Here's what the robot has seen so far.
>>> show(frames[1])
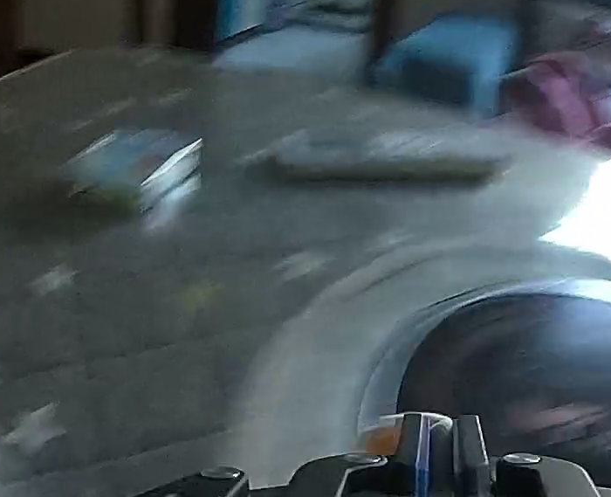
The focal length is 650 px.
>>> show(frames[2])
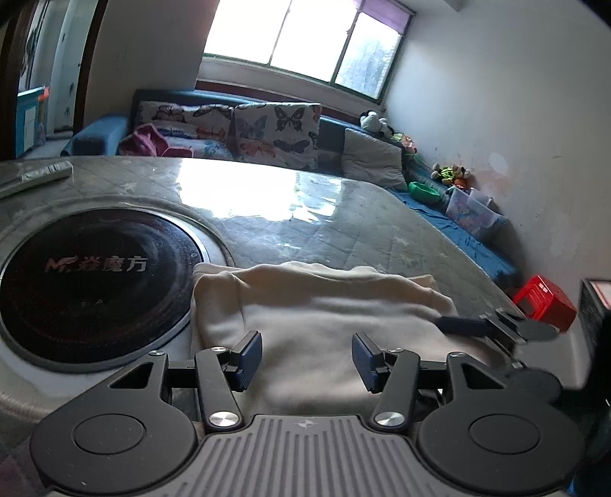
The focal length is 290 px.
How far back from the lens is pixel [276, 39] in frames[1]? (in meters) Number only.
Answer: 3.23
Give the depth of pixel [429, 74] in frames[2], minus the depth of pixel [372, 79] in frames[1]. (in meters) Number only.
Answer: 0.96
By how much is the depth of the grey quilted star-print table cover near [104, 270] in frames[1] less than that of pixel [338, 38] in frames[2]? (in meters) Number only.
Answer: 1.81
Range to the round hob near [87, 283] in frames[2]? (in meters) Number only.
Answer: 0.20
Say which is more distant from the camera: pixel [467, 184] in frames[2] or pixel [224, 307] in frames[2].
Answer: pixel [467, 184] in frames[2]
